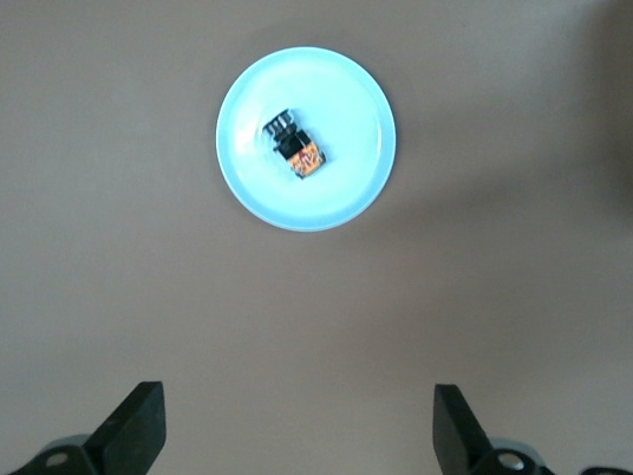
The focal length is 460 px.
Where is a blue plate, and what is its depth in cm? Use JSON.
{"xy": [347, 103], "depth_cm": 47.5}
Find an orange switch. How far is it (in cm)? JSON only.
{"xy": [297, 149], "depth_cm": 45.9}
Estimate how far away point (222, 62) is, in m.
0.47
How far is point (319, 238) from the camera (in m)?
0.51
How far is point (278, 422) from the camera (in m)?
0.56
